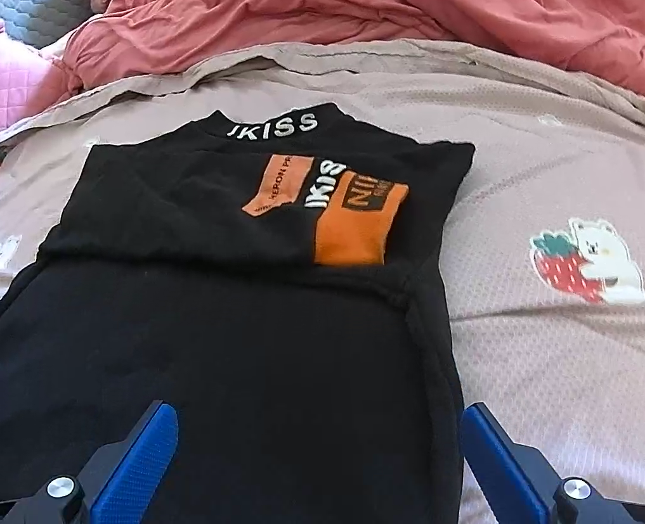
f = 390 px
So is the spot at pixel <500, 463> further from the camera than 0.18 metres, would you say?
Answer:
No
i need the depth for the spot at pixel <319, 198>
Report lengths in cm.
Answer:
28.6 centimetres
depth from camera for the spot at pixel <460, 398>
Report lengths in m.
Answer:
0.176 metres
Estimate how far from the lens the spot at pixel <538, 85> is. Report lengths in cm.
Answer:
37.3 centimetres
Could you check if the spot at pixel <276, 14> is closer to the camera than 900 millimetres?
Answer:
Yes
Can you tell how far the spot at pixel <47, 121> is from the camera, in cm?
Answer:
49.0 centimetres
